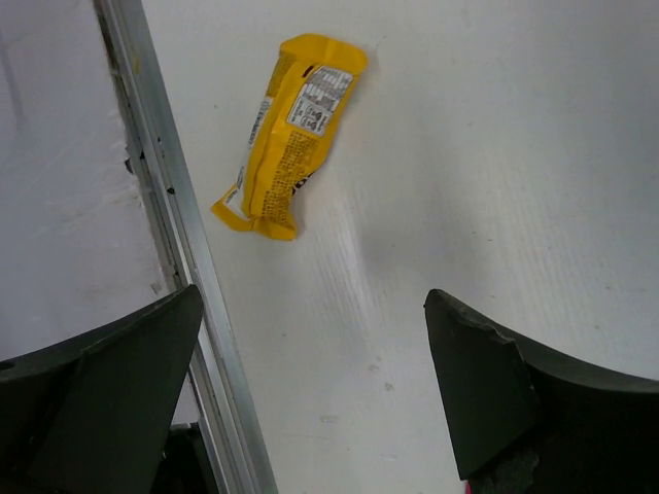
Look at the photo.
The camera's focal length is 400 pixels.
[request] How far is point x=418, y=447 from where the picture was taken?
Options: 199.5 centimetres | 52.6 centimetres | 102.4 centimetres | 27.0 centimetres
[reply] 27.0 centimetres
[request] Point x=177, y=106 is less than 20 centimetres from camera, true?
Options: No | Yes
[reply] No
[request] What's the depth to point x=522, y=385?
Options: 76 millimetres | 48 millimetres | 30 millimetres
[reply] 76 millimetres
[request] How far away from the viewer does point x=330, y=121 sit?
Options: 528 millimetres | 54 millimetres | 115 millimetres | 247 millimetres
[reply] 247 millimetres
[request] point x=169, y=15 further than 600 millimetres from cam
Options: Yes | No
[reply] No
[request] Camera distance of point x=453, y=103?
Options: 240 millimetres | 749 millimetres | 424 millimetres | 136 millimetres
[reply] 240 millimetres
